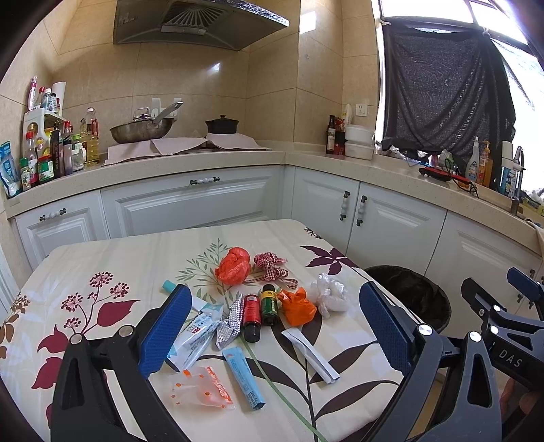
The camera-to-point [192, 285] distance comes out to 322 millimeters.
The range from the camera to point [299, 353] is 222 millimeters.
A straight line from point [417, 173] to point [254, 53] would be 1290 millimeters long.
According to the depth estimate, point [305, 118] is 1039 millimeters from the camera.
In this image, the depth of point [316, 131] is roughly 1116 millimeters.
